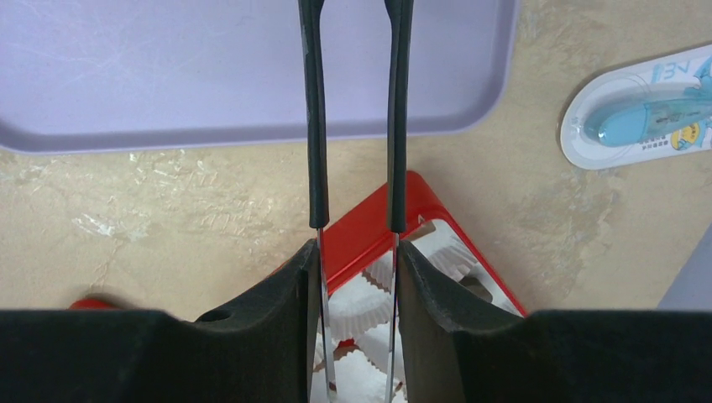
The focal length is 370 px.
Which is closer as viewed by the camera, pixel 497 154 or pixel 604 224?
pixel 497 154

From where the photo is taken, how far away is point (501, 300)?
0.29m

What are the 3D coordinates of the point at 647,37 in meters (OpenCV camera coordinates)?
(0.186, -0.111, 0.236)

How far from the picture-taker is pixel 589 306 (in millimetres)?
343

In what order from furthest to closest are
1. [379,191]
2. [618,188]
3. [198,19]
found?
1. [618,188]
2. [379,191]
3. [198,19]

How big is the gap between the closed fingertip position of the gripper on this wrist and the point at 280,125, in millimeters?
111

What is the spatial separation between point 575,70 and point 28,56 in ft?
1.05

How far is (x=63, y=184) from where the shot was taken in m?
0.22

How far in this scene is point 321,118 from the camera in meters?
0.12

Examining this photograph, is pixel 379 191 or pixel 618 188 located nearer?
pixel 379 191

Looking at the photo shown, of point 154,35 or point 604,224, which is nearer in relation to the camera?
point 154,35

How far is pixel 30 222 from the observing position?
23.2cm

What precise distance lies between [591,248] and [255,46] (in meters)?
0.30

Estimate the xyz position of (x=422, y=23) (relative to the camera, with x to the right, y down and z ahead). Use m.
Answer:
(0.034, -0.106, 0.209)

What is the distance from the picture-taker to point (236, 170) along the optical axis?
0.24 m

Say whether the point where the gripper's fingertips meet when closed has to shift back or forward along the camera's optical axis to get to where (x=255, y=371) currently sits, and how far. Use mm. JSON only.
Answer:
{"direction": "back", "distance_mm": 95}

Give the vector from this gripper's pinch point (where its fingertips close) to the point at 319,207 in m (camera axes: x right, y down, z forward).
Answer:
(-0.014, -0.015, -0.020)

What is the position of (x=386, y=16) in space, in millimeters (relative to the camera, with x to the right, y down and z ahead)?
(13, -108, 205)

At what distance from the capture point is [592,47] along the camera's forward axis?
234 mm

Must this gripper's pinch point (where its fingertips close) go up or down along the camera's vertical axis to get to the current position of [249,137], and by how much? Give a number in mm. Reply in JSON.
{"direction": "up", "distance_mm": 58}

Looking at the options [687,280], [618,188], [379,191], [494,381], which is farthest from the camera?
[687,280]

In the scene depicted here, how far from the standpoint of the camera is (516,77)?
0.771 ft

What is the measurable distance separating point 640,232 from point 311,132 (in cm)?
32.0

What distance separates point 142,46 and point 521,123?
237 millimetres

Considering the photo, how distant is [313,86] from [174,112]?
132 millimetres

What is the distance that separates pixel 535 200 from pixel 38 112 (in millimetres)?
328

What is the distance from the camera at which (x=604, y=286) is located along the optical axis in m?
0.34
